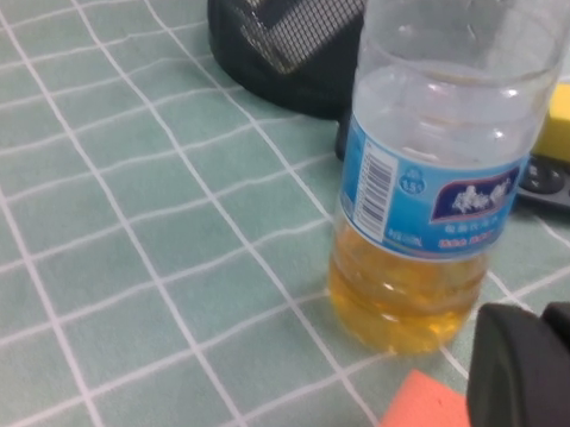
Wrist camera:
Between the spot at pixel [221, 294] and the spot at pixel [82, 121], what's closest to the camera? the spot at pixel [221, 294]
Distance between the spot at pixel [82, 121] and the spot at pixel [221, 294] please 14.0 cm
Find the distance between the spot at pixel [387, 293] and the camera. 27.7 cm
